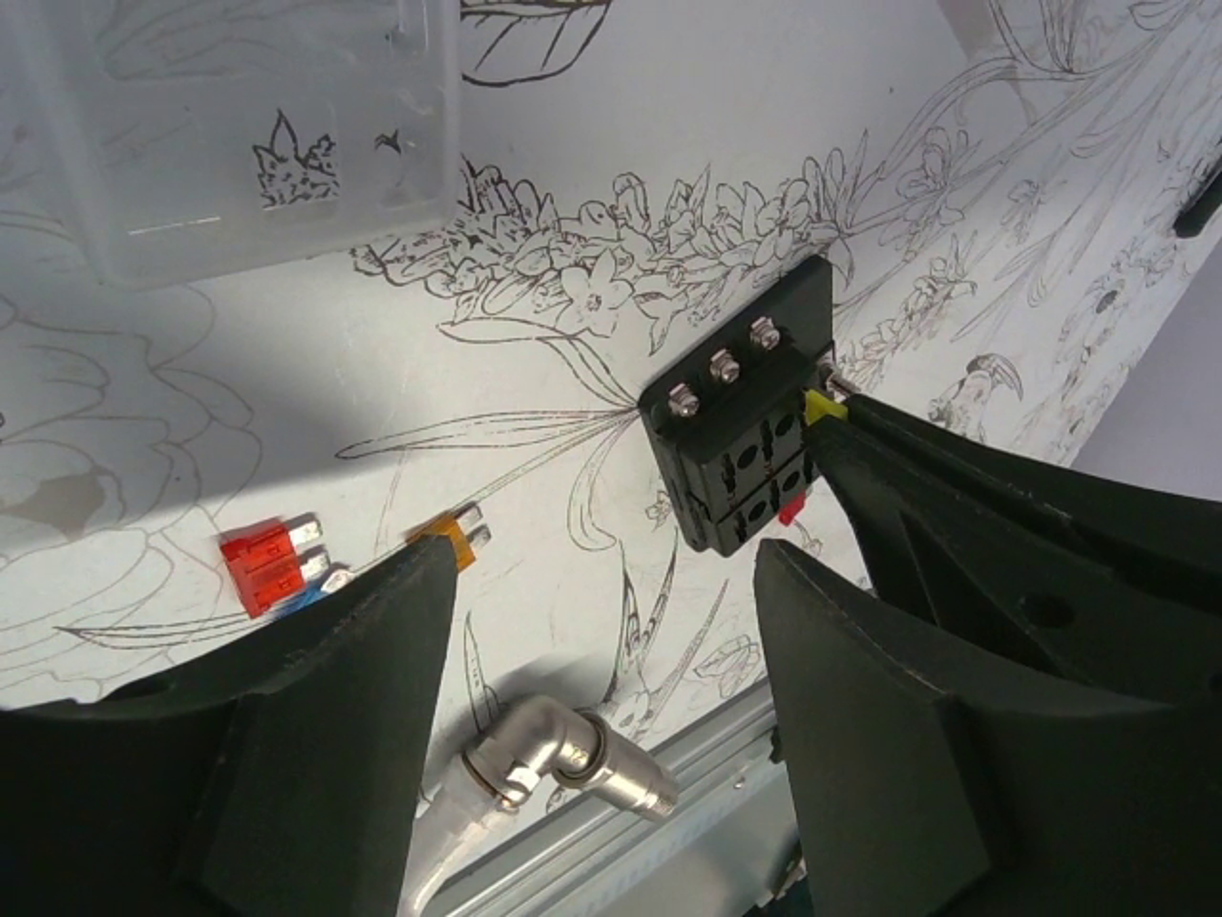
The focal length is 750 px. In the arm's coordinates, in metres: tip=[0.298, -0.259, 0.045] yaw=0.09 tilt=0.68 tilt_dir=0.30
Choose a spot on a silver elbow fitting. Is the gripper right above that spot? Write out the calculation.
Silver elbow fitting: pixel (541, 740)
Going straight down, the gripper lands at: (478, 449)
Offset right in the picture ≈ -0.003 m
Offset up in the picture ≈ -0.110 m
Picture right, in the arm's axes = (cos(yaw), sin(yaw)) = (cos(0.09), sin(0.09)) = (0.996, 0.090)
Picture up, in the arm's axes = (-sin(yaw), cos(yaw)) = (-0.090, 0.996)
Move = offset right × picture right + offset up × picture up = -0.003 × (0.996, 0.090) + (-0.110) × (-0.090, 0.996) = (0.007, -0.110) m
Goal = tip + move = (0.298, -0.259) + (0.007, -0.110) = (0.305, -0.369) m
Distance to move = √(0.007² + (-0.110)²) = 0.110 m
Lined up (within 0.02 m)? 0.110 ≥ 0.02, so no
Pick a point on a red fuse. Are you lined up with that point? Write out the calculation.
Red fuse: pixel (270, 574)
Going straight down, the gripper lands at: (478, 449)
Offset right in the picture ≈ -0.051 m
Offset up in the picture ≈ -0.004 m
Picture right, in the arm's axes = (cos(yaw), sin(yaw)) = (cos(0.09), sin(0.09)) = (0.996, 0.090)
Picture up, in the arm's axes = (-sin(yaw), cos(yaw)) = (-0.090, 0.996)
Move = offset right × picture right + offset up × picture up = -0.051 × (0.996, 0.090) + (-0.004) × (-0.090, 0.996) = (-0.050, -0.009) m
Goal = tip + move = (0.298, -0.259) + (-0.050, -0.009) = (0.248, -0.268) m
Distance to move = √((-0.050)² + (-0.009)²) = 0.051 m
Lined up (within 0.02 m)? 0.051 ≥ 0.02, so no
